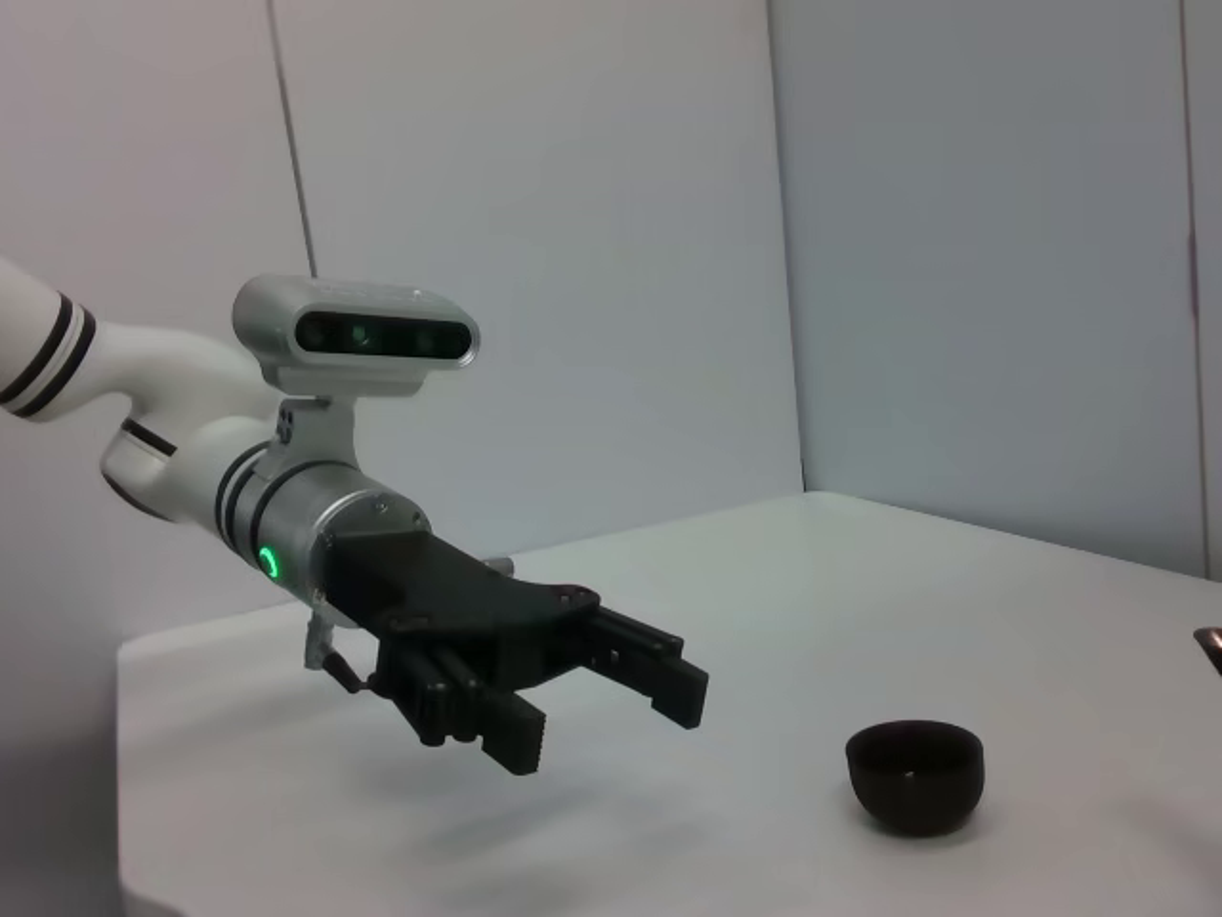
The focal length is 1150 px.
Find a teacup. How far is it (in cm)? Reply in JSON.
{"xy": [917, 774], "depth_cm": 46.0}
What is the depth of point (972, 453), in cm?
87.7
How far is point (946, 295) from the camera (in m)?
0.867
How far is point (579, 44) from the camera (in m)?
0.917
